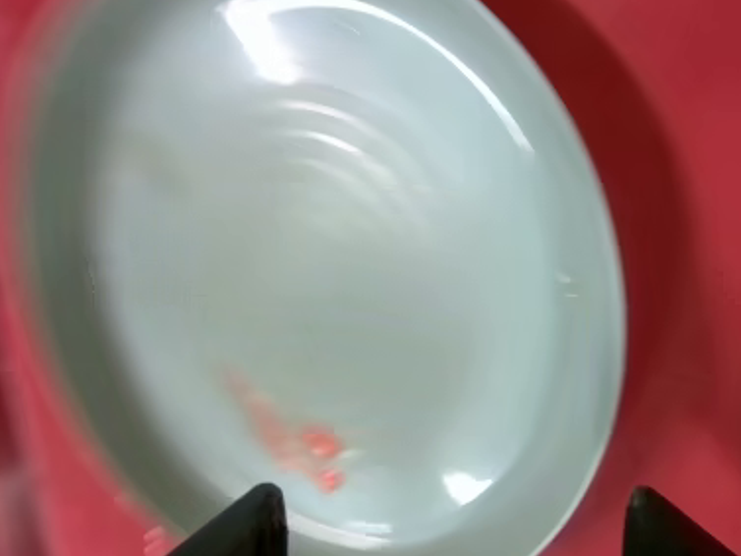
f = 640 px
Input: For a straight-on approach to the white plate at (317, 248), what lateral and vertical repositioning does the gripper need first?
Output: 38 mm to the left and 7 mm up.
